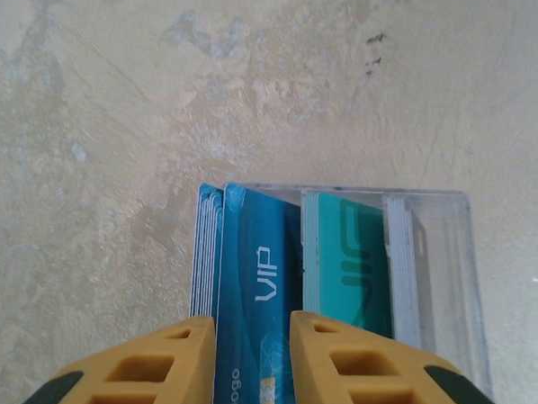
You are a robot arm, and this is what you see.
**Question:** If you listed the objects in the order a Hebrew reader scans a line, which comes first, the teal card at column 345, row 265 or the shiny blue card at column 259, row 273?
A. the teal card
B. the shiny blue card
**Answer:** A

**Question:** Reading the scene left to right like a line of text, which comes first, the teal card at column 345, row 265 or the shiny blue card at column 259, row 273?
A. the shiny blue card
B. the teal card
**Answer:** A

